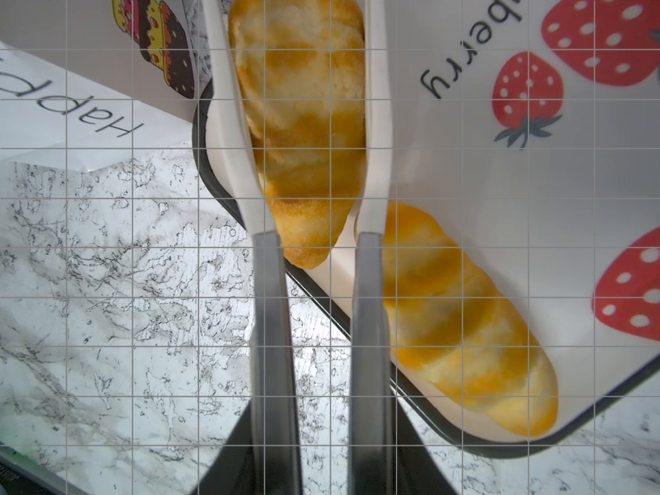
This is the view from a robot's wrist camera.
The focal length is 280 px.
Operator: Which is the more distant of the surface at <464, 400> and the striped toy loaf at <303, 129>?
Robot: the surface at <464, 400>
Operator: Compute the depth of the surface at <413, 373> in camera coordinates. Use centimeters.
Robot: roughly 14.5cm
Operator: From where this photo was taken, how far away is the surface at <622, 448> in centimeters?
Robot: roughly 15.4cm
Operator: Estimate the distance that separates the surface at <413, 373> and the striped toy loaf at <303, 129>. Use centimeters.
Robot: roughly 12.3cm
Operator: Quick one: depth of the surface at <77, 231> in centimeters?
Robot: roughly 22.4cm
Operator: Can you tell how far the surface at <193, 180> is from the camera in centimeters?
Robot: roughly 19.3cm
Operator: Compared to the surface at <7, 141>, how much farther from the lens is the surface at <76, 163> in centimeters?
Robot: roughly 4.7cm
